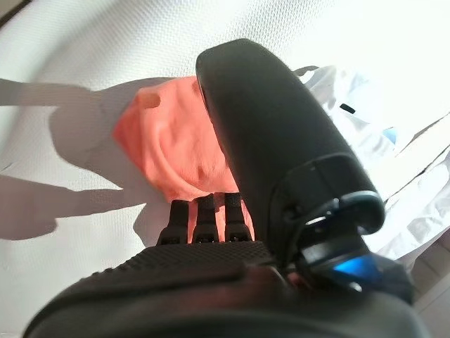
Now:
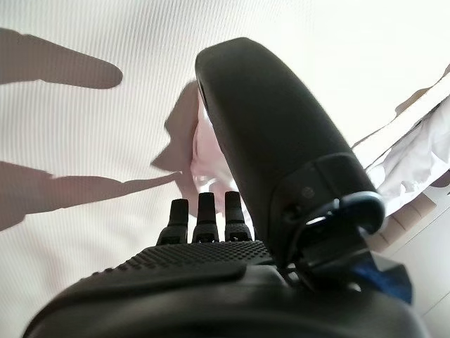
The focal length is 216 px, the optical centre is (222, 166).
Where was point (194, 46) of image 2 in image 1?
hidden
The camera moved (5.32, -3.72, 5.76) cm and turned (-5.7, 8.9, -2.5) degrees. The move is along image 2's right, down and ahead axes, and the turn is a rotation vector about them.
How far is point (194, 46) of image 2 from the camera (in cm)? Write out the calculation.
Same point in image 1: hidden, so can't triangulate
Depth by eye ≈ 19.1 cm
